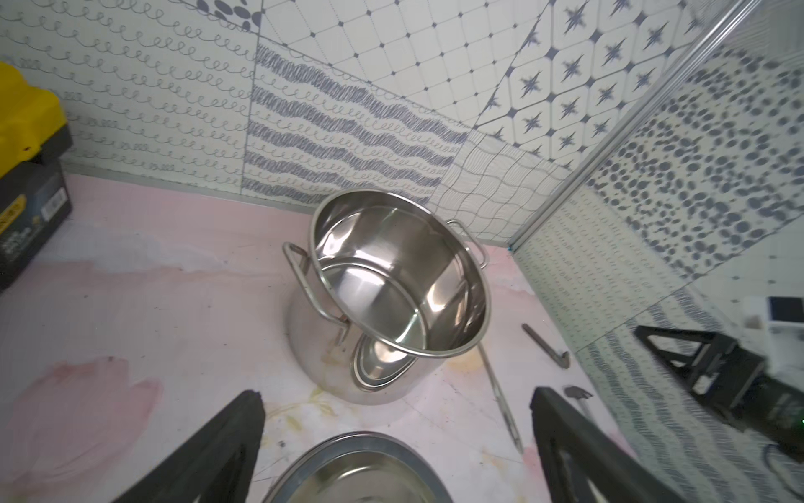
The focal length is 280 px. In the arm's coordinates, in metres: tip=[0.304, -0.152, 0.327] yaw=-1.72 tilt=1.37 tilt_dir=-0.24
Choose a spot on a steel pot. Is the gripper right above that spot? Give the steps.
Steel pot: at (392, 302)
Spot straight below the gripper: below the picture
Offset right in the picture ≈ 0.120 m
Offset up in the picture ≈ 0.308 m
Picture right, in the arm's axes = (cos(yaw), sin(yaw)) = (cos(-1.72), sin(-1.72)) = (-0.149, -0.989)
Picture up, in the arm's axes = (-sin(yaw), cos(yaw)) = (0.989, -0.149)
Move = offset right * picture right + offset up * picture up = 0.120 * (-0.149, -0.989) + 0.308 * (0.989, -0.149) = (0.287, -0.165) m
Target = tip + move = (0.304, -0.152) + (0.287, -0.165) = (0.591, -0.317) m
Distance to move = sqrt(0.287^2 + (-0.165)^2) = 0.331 m
Lined up (within 0.02 m)? 0.331 >= 0.02, so no
